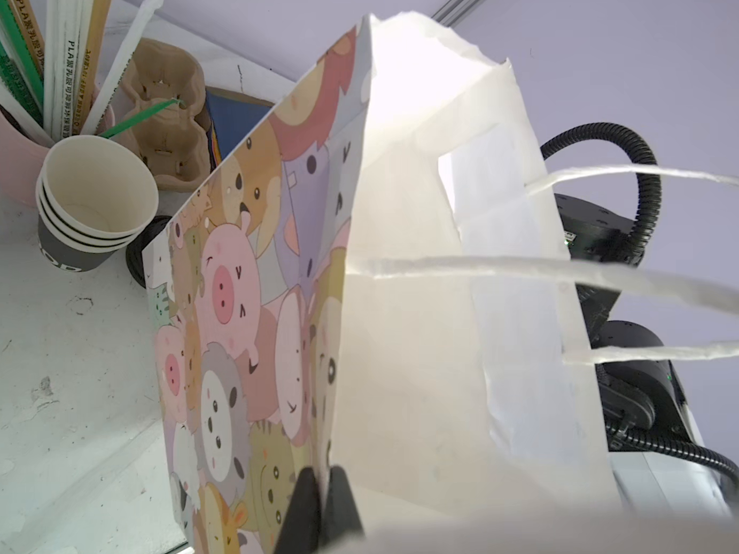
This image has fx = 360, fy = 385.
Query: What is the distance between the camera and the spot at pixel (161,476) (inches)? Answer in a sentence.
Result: The estimated depth of the spot at pixel (161,476) from the camera is 14.9 in.
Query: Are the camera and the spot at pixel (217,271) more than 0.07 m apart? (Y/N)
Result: Y
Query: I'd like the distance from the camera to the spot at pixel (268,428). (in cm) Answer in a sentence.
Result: Seen from the camera, the spot at pixel (268,428) lies at a depth of 12.5 cm.
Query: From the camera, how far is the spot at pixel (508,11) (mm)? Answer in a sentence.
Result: The spot at pixel (508,11) has a depth from the camera of 709 mm.
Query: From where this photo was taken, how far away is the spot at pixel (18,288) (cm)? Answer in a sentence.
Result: The z-distance from the camera to the spot at pixel (18,288) is 32.5 cm.
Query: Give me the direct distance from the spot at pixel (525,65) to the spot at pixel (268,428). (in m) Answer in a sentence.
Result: In the real scene, the spot at pixel (525,65) and the spot at pixel (268,428) are separated by 0.768 m, point to point.
